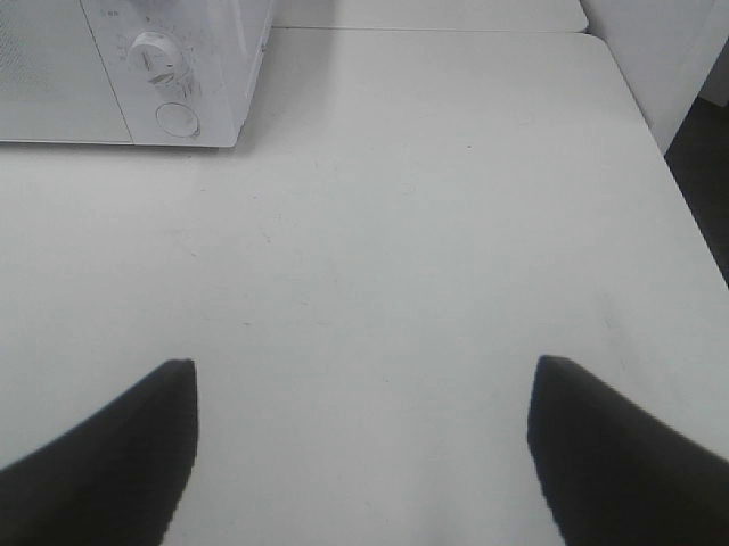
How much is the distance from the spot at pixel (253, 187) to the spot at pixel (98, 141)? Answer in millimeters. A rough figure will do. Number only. 147
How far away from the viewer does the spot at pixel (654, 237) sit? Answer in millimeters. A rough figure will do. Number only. 468
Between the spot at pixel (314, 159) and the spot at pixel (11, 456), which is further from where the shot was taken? spot at pixel (314, 159)
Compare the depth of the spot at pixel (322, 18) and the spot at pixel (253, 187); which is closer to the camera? spot at pixel (253, 187)
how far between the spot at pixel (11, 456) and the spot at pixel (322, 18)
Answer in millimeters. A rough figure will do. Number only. 568
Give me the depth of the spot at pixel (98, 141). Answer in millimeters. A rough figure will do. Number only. 515
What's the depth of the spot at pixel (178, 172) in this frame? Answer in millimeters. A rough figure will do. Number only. 517
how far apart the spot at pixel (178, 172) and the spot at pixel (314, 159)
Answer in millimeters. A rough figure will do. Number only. 124
